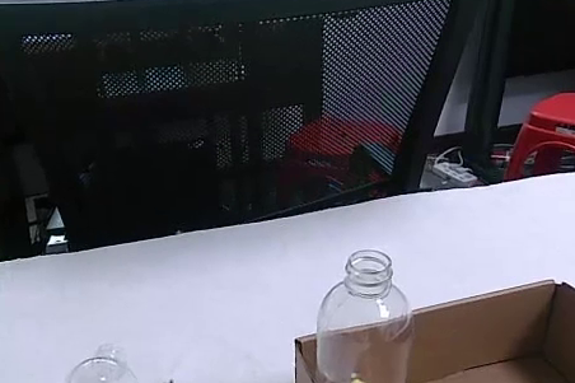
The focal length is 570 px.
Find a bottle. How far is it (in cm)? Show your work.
Position in the image: (364, 317)
Endpoints: (317, 330), (412, 330)
Apparent span = 412 − 317 = 95 px
Actual span ≈ 4.1 cm
Distance = focal length × actual span / apparent span = 570 × 4.1 / 95 = 24.6 cm
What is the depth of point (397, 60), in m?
0.567
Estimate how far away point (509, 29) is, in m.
1.932
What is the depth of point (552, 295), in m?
0.312
